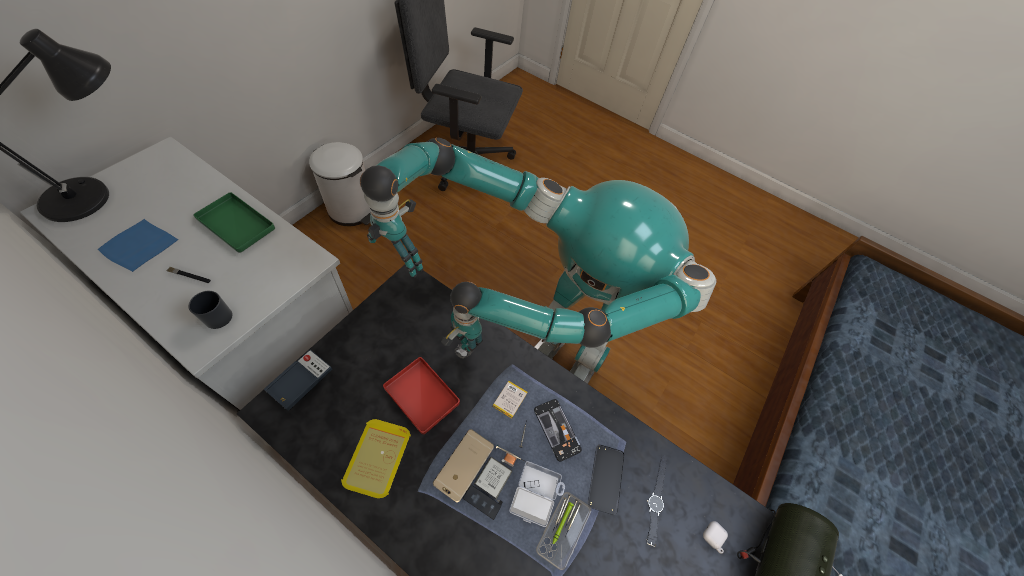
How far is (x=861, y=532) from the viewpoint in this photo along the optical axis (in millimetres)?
1351

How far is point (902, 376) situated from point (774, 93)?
1.655m

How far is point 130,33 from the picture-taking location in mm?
1394

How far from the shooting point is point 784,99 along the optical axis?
2.487 metres

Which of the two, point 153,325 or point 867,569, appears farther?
point 867,569

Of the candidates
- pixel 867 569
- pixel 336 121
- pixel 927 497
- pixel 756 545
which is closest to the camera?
pixel 756 545

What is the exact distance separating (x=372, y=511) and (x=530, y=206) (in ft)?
2.829

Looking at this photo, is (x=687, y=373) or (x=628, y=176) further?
(x=628, y=176)

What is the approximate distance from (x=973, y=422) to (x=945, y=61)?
1.599 metres

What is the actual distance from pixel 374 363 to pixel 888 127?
2767 millimetres

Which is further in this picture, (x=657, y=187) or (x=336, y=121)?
(x=657, y=187)

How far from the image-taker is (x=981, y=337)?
5.906 ft

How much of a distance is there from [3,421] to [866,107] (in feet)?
10.193

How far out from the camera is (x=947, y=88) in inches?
81.22

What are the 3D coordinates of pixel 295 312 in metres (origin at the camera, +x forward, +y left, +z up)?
(1.264, 0.619, -0.070)

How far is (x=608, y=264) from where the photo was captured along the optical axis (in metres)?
1.190

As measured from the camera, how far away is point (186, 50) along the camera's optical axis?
154.4cm

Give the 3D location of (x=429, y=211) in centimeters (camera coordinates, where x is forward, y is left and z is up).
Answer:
(251.6, 46.9, 43.5)

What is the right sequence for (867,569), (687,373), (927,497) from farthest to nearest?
(687,373) > (927,497) > (867,569)

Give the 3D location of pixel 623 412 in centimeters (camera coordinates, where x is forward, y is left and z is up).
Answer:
(120.0, -30.2, -33.8)

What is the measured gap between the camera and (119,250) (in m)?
1.222

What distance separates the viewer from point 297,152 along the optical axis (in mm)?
2164

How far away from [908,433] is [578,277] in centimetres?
130.1
